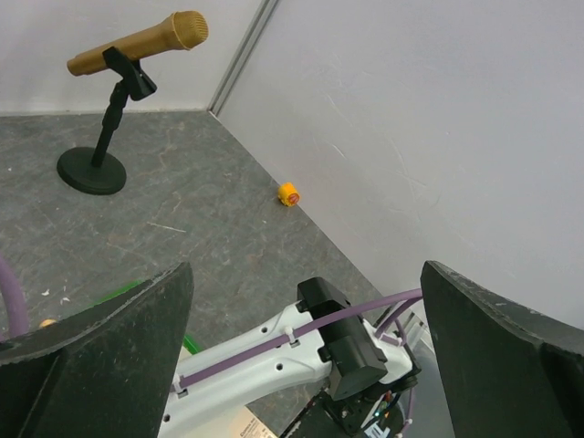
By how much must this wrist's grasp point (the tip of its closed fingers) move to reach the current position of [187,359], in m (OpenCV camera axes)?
(-0.093, 0.098, 0.184)

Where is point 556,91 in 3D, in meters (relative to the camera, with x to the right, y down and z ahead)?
(0.481, -0.232, 0.689)

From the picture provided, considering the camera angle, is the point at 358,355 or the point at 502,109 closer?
the point at 358,355

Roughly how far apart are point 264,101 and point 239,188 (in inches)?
10.77

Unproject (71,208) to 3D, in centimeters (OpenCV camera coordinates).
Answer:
(-35.2, -1.7, 64.5)

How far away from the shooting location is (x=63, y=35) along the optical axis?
27.46 inches

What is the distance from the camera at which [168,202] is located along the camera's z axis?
77.4 centimetres

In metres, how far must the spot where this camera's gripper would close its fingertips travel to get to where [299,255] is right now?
0.731

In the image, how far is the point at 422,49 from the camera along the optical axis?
2.628 feet

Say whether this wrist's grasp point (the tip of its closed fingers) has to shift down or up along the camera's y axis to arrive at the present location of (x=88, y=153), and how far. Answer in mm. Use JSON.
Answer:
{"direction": "up", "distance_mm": 136}

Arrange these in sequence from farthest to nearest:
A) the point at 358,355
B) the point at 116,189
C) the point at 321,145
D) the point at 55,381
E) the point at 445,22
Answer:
the point at 321,145 > the point at 445,22 > the point at 116,189 > the point at 358,355 > the point at 55,381

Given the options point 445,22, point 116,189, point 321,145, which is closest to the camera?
point 116,189

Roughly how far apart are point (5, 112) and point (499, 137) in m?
0.913

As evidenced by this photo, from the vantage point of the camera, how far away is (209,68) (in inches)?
39.76

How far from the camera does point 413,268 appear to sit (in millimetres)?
922

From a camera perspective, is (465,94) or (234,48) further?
(234,48)

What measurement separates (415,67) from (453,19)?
0.111 metres

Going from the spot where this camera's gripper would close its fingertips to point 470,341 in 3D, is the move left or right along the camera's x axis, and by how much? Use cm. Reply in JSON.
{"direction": "right", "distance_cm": 4.1}

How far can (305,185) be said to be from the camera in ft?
3.405

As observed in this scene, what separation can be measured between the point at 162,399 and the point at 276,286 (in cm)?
65.8

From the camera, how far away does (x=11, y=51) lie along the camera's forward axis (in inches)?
26.02

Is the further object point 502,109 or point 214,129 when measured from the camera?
point 214,129

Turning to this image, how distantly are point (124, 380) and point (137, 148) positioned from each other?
809 mm

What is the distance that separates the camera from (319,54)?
0.931 metres

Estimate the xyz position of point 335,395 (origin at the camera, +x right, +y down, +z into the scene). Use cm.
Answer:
(4.2, 17.0, 37.5)

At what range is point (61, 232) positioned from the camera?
0.608m

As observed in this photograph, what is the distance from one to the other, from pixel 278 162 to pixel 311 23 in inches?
13.81
